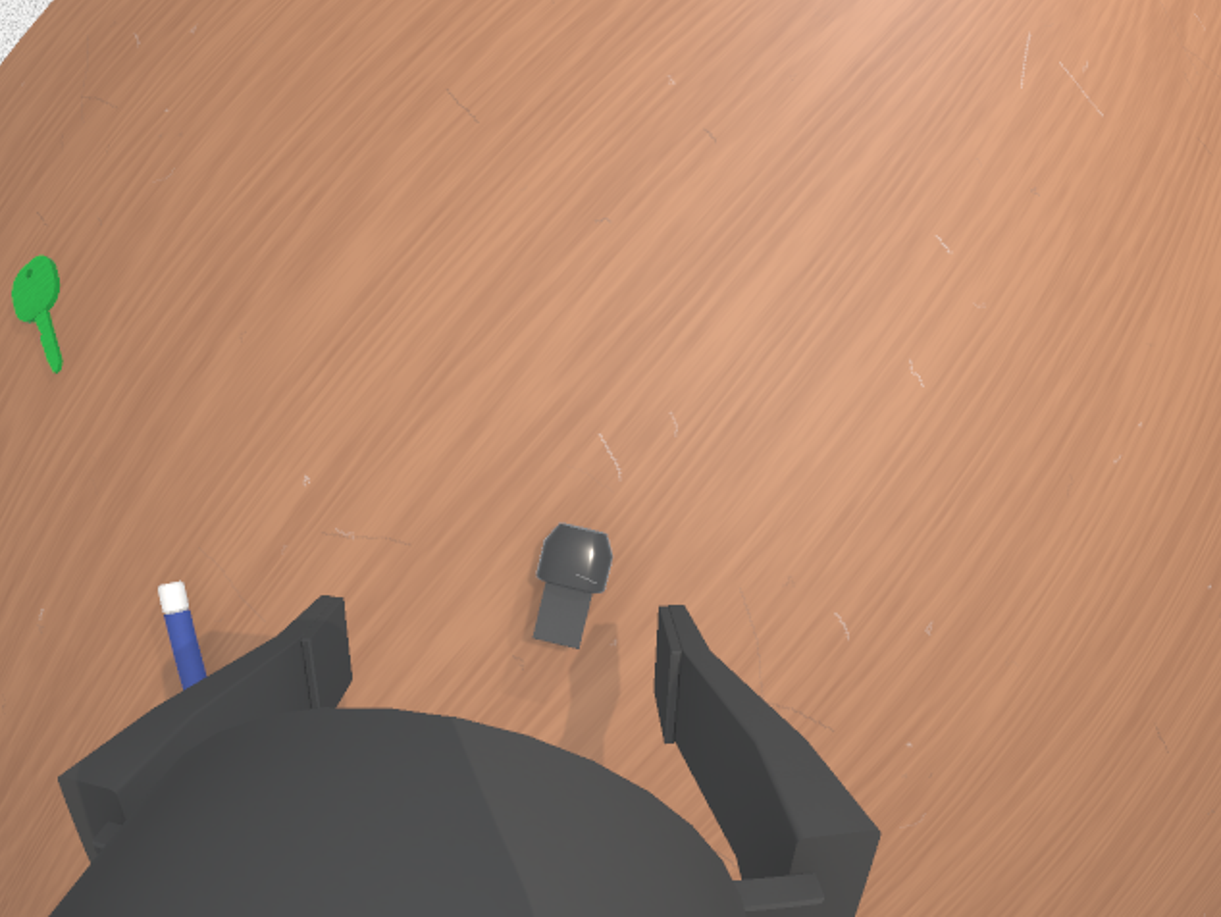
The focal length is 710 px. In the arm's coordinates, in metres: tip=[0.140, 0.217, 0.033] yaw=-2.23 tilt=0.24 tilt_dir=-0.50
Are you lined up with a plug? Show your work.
Plug: pixel (571, 582)
Where the gripper would land: (521, 612)
Gap right in the image ≈ 0.016 m
Gap up in the image ≈ 0.011 m
Image right, in the arm's axes = (cos(yaw), sin(yaw)) = (cos(-2.23), sin(-2.23)) = (-0.612, -0.790)
Image up, in the arm's axes = (-sin(yaw), cos(yaw)) = (0.790, -0.612)
Move = gap right · image right + gap up · image up = 0.016 · (-0.612, -0.790) + 0.011 · (0.790, -0.612) = (-0.001, -0.019) m
Target = tip + move = (0.140, 0.217) + (-0.001, -0.019) = (0.139, 0.198) m
Distance to move = √((-0.001)² + (-0.019)²) = 0.019 m
Lined up (within 0.02 m)? 0.019 < 0.02, so yes
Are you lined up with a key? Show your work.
Key: pixel (37, 303)
Where the gripper would land: (521, 612)
Gap right in the image ≈ -0.200 m
Gap up in the image ≈ 0.107 m
Image right, in the arm's axes = (cos(yaw), sin(yaw)) = (cos(-2.23), sin(-2.23)) = (-0.612, -0.790)
Image up, in the arm's axes = (-sin(yaw), cos(yaw)) = (0.790, -0.612)
Move = gap right · image right + gap up · image up = -0.200 · (-0.612, -0.790) + 0.107 · (0.790, -0.612) = (0.207, 0.093) m
Target = tip + move = (0.140, 0.217) + (0.207, 0.093) = (0.347, 0.310) m
Distance to move = √(0.207² + 0.093²) = 0.227 m
Lined up (within 0.02 m)? 0.227 ≥ 0.02, so no
